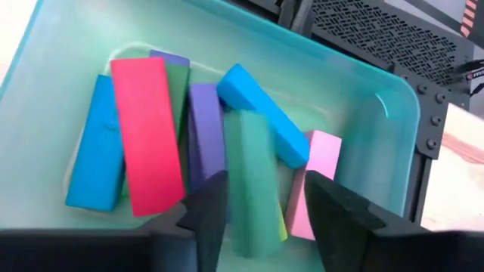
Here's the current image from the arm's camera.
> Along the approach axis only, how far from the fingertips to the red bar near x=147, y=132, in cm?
1.5
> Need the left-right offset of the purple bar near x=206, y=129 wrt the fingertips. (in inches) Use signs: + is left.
1.2
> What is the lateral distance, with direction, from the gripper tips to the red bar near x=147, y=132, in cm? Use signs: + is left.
5.6
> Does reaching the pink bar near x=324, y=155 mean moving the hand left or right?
right
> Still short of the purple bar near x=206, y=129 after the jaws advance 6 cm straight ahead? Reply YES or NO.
NO
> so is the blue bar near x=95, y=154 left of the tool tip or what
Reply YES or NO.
YES
